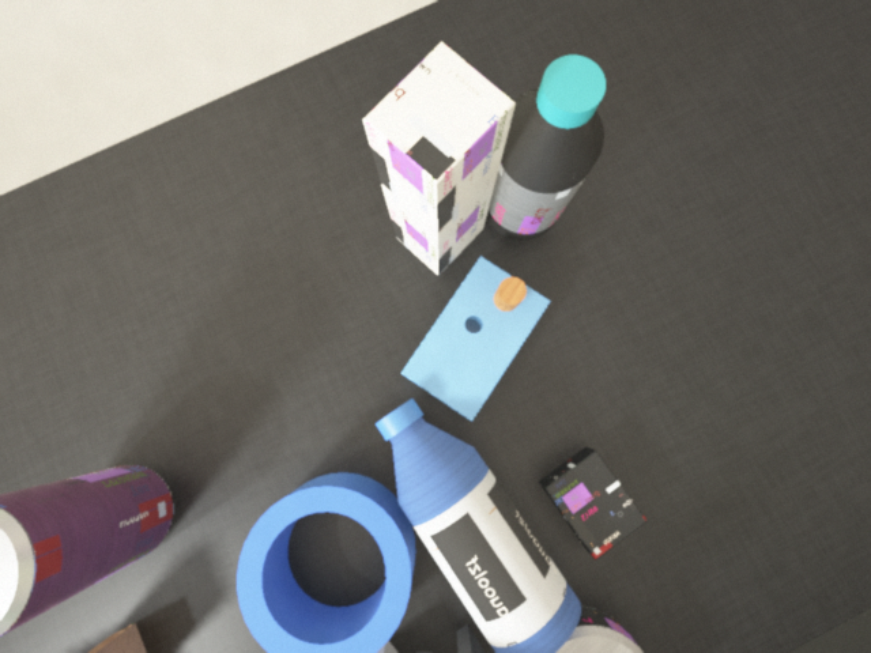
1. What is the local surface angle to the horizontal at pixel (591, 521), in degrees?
about 0 degrees
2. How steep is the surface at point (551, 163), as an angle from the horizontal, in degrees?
about 60 degrees
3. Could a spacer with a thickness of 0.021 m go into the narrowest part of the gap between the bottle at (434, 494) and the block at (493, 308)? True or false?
false
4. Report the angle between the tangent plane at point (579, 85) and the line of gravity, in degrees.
about 90 degrees
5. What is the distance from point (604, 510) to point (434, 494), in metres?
about 0.120 m
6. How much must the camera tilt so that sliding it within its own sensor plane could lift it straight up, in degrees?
about 82 degrees
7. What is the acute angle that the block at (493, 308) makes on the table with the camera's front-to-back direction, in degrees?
about 39 degrees
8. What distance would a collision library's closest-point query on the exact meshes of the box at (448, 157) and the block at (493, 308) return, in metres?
about 0.017 m
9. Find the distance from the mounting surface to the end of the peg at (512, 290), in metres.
about 0.028 m
